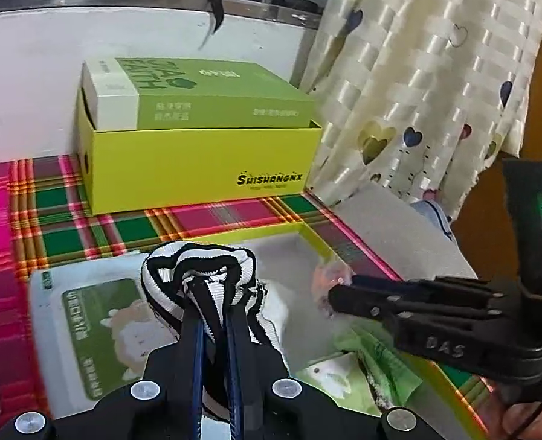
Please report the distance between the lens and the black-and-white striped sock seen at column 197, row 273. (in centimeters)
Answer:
12.0cm.
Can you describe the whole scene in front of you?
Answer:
My gripper is at a striped black-and-white piece of fabric that looks like a sock, above an open box with a yellow rim holding several packages. Behind it, a green box sits on a yellow-green one on a plaid cloth, with a heart-patterned curtain to the right. Another black mechanical device reaches in from the right side.
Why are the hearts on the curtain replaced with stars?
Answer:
They aren't; the curtain has hearts.
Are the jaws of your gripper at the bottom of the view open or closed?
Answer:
Nearly closed
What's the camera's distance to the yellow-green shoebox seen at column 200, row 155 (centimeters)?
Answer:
37.6cm.
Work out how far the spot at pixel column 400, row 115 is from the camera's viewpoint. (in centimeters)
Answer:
55.4cm.
